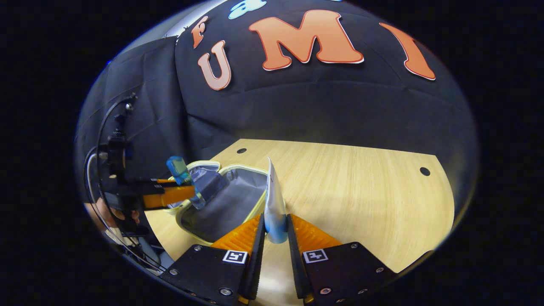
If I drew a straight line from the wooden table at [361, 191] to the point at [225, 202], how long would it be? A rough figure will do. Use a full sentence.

The wooden table at [361, 191] and the point at [225, 202] sit about 16 inches from each other.

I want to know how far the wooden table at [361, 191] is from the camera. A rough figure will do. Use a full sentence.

The z-distance from the camera to the wooden table at [361, 191] is 13 inches.

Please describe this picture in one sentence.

A gripper with orange and black fingers holds a white and blue item over a light wooden table, with another robot arm and an open container to the left and big letters on a dark cloth behind.

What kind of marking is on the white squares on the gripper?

They have black-and-white square patterns that look like printed tracking markers.

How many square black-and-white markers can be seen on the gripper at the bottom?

There are two square markers.

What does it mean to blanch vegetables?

Boiling them briefly, then cooling them quickly.

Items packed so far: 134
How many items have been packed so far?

134 items have been packed so far.

